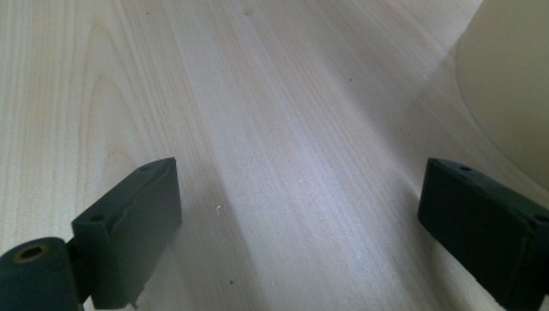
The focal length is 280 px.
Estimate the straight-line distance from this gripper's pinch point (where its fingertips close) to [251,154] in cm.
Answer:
1.9

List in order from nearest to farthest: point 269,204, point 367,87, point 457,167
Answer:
point 457,167 → point 269,204 → point 367,87

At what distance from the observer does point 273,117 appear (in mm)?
121

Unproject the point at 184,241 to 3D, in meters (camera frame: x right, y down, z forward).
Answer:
(-0.031, 0.030, 0.096)

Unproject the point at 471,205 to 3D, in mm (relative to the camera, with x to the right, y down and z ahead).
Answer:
(49, 12, 69)

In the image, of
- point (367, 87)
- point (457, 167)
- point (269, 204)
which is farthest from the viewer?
point (367, 87)

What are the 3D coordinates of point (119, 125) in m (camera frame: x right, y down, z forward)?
(-0.066, -0.013, 0.120)

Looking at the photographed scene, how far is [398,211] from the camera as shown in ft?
0.331

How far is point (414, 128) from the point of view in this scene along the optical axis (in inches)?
4.63

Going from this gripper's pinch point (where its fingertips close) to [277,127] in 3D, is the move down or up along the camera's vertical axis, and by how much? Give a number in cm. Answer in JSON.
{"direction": "up", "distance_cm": 1.8}

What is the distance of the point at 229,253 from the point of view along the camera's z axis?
0.310 feet

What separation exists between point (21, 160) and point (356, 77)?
0.146m

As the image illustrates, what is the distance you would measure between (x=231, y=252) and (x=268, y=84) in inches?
2.94

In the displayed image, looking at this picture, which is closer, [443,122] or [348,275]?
[348,275]

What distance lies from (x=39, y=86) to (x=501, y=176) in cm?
20.2

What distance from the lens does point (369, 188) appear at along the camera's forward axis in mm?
105

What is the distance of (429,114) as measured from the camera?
0.121 meters

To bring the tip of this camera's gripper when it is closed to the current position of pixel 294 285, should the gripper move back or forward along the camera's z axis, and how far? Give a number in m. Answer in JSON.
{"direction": "back", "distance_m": 0.023}

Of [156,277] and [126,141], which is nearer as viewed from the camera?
[156,277]

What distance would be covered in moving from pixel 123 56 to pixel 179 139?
0.197 ft

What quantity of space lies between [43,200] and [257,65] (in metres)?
0.103

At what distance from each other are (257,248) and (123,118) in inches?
3.15

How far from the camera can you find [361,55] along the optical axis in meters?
0.138

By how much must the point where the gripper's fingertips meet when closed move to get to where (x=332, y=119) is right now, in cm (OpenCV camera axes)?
(1.6, -2.1, 0.8)

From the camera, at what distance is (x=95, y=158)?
112mm

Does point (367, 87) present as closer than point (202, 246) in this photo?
No

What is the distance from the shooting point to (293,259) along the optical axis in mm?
93
